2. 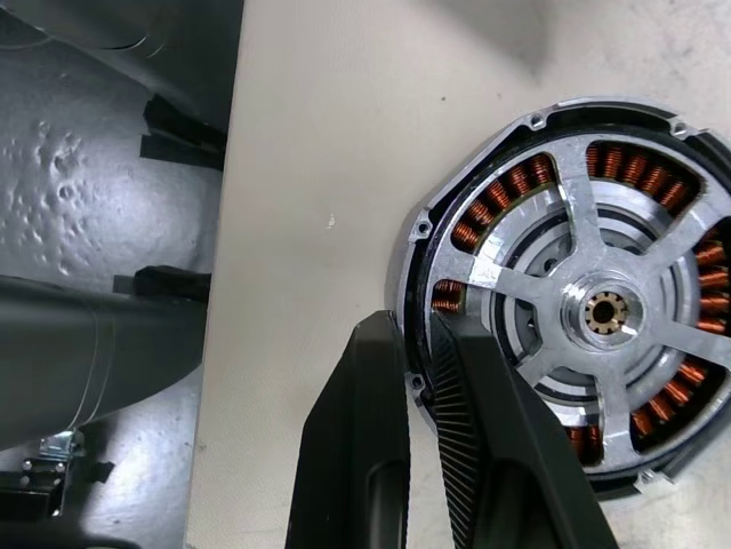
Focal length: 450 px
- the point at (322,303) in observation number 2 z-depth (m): 0.129
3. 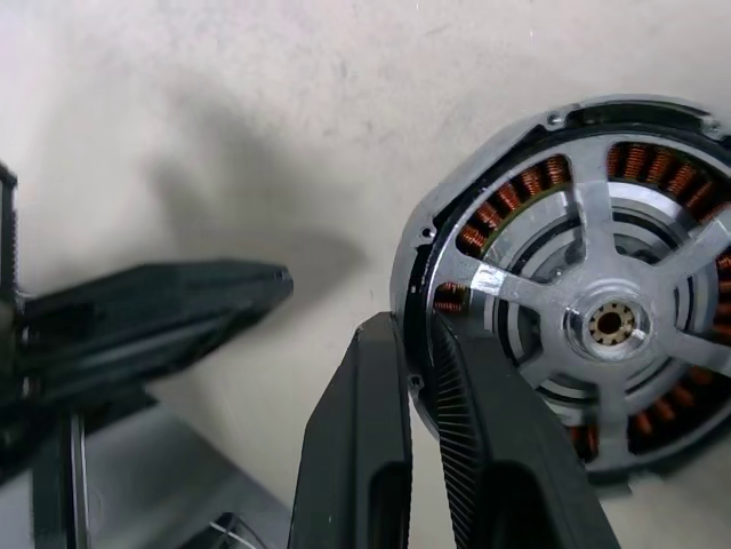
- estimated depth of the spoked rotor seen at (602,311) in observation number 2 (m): 0.109
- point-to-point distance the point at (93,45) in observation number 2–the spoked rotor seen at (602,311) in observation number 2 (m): 0.324
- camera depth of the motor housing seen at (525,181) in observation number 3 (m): 0.091
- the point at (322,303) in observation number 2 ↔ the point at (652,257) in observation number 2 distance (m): 0.086
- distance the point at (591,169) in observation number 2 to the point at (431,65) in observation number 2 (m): 0.052
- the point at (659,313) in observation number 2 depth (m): 0.109
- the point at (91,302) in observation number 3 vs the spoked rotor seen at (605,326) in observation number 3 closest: spoked rotor seen at (605,326) in observation number 3
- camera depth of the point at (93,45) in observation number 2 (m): 0.282
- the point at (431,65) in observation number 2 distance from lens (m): 0.127
